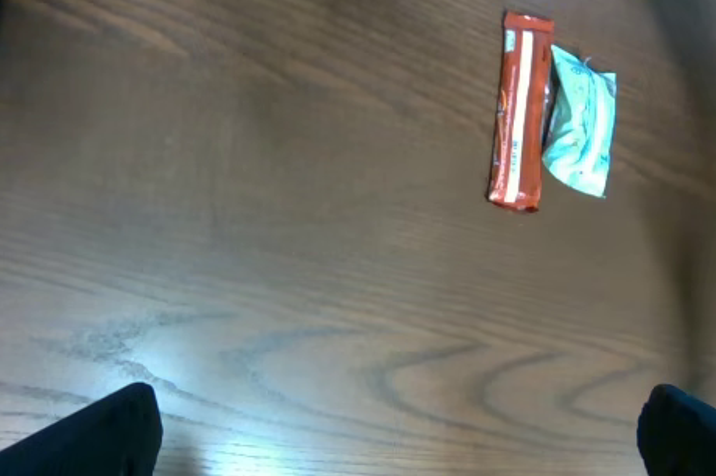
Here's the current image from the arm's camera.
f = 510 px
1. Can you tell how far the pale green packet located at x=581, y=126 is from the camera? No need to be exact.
45 cm.
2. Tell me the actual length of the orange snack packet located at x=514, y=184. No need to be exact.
17 cm.
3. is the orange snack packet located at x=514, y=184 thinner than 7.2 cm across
Yes.
